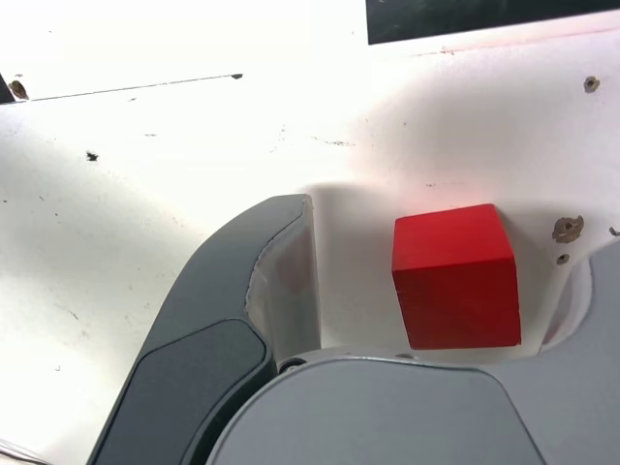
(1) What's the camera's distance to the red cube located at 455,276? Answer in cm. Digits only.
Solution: 12.7
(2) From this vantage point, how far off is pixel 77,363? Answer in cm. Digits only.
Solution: 28.8
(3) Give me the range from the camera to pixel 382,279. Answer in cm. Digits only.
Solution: 18.5
